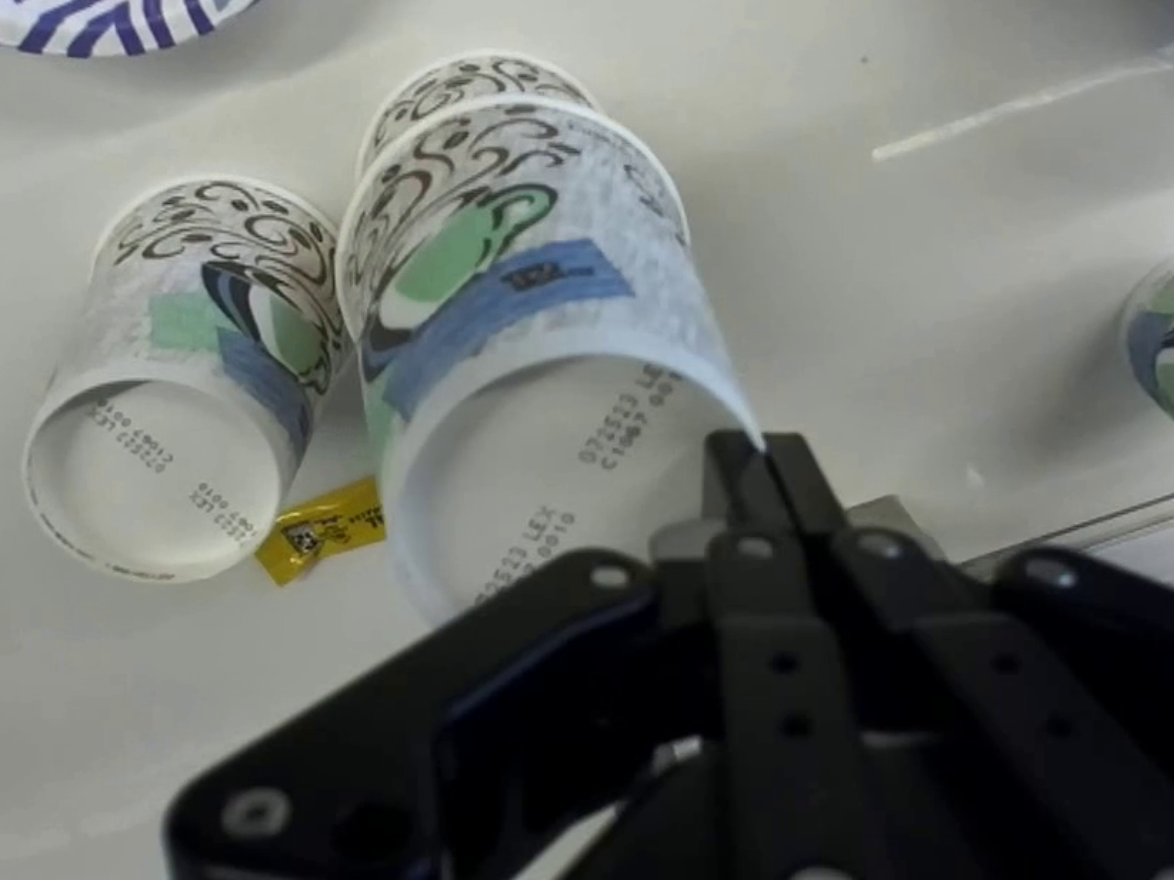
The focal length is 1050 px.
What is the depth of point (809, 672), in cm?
9.6
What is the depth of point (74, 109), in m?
0.319
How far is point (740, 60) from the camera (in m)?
0.340
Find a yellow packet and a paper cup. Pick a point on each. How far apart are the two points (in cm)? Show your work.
Yellow packet: pixel (329, 525), depth ~ 39.1 cm
Paper cup: pixel (202, 360), depth ~ 25.0 cm
Offset across the image ~ 6.0 cm
Depth offset = 39.1 - 25.0 = 14.1 cm
Distance = sqrt(offset across the image**2 + depth offset**2) = sqrt(6.0**2 + 14.1**2) = 15.3 cm
